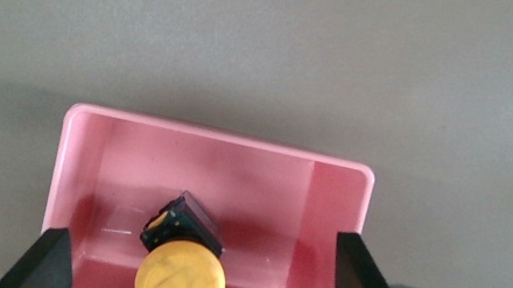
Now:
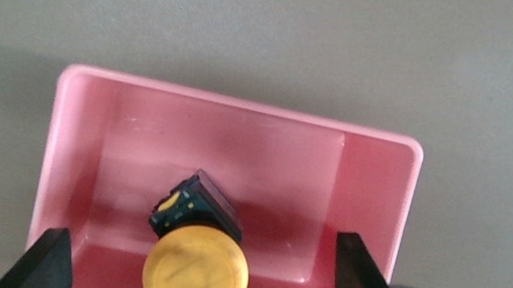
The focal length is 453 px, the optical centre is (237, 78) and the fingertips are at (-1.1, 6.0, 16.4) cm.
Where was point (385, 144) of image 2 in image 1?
[346, 170]
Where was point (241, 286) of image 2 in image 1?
out of view
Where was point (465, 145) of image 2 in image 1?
[422, 167]
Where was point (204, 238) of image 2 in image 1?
[188, 251]
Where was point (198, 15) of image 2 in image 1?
[184, 55]
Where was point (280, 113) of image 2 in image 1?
[257, 145]
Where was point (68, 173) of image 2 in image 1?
[70, 196]
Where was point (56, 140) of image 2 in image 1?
[61, 168]
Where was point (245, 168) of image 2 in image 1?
[226, 190]
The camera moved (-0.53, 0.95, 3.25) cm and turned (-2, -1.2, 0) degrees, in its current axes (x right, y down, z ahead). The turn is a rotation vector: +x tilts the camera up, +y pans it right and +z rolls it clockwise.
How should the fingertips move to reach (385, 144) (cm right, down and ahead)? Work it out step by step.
In image 1: (346, 170)
Lens distortion: small
Corrected for the turn = (346, 170) rotated by (2, 1.2, 0) degrees = (355, 154)
Shift in x = 355 - 385 = -30 px
Pixels from centre = 355 - 237 = 118 px
Depth = (focal length · move right - pixels from centre · move ahead) / shift = (453 · (-0.53) - 118 · 3.25) / (-30) = (-240.09 - 383.5) / (-30) = -623.59 / (-30) = 20.8 cm
Right of the camera = (x - centre x) · depth / focal length = (385 - 237) · 20.8 / 453 = 6.8 cm
Down from the camera = (y - centre y) · depth / focal length = (144 - 78) · 20.8 / 453 = 3.0 cm
From the fingertips = (right, down, depth) - fingertips = (6.8, 3.0, 20.8) - (-1.1, 6.0, 16.4) = (7.9, -3.0, 4.4) cm
Would closing now pinch that exact spot? no
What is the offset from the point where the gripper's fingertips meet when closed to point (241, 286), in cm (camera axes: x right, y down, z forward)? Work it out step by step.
In image 1: out of view, so can't triangulate
Estimated depth ≈ 16.6 cm
Right of the camera = (x - centre x) · depth / focal length = (241 - 237) · 16.6 / 453 = 0.1 cm
Down from the camera = (y - centre y) · depth / focal length = (286 - 78) · 16.6 / 453 = 7.6 cm
From the fingertips = (right, down, depth) - fingertips = (0.1, 7.6, 16.6) - (-1.1, 6.0, 16.4) = (1.2, 1.6, 0.2) cm
Would closing now pinch that exact spot? maybe
